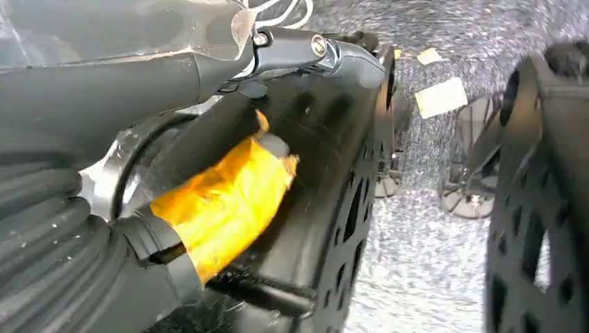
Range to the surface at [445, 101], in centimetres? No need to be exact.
51

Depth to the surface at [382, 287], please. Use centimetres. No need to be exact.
63

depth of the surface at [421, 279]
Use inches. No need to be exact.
23

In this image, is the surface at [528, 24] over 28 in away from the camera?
Nope.

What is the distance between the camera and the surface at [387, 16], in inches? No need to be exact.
20

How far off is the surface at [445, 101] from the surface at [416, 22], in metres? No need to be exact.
0.14

